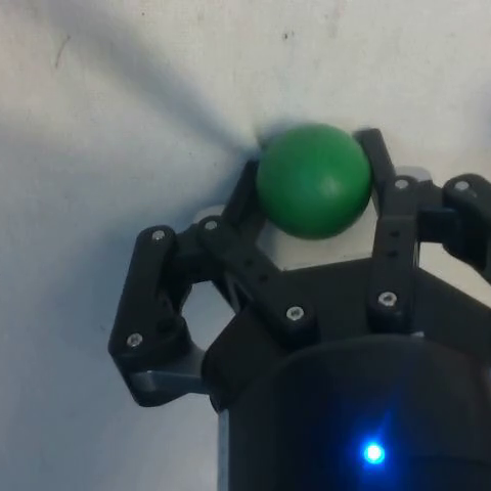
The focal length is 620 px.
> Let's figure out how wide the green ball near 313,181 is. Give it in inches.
1.6 in
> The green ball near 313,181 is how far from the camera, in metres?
0.209 m
